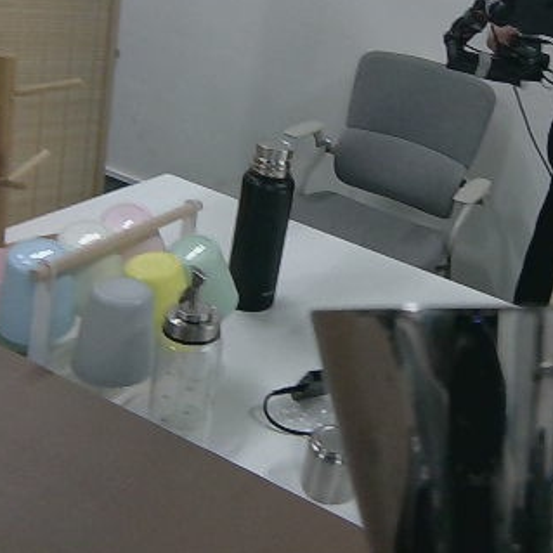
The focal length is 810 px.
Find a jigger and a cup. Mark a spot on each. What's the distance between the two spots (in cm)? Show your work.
Jigger: pixel (472, 408), depth ≈ 16.6 cm
Cup: pixel (113, 347), depth ≈ 73.4 cm
Offset across the image ≈ 29.8 cm
Depth offset = 73.4 - 16.6 = 56.8 cm
Straight-line distance = √(offset across the image² + depth offset²) = √(29.8² + 56.8²) = 64.1 cm
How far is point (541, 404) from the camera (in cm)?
16.7
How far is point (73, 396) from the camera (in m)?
0.68
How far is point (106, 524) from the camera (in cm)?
56.1
